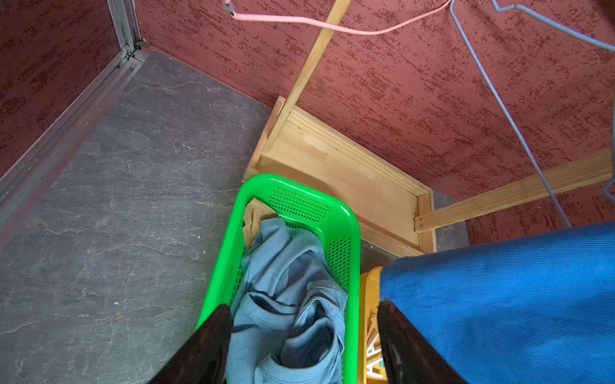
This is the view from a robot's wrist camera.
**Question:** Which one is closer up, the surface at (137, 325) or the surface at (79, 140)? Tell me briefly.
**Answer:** The surface at (137, 325), it seems.

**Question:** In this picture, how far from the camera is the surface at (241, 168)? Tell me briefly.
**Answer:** Somewhere near 19.9 in.

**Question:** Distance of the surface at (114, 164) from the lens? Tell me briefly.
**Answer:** 15.7 in from the camera.

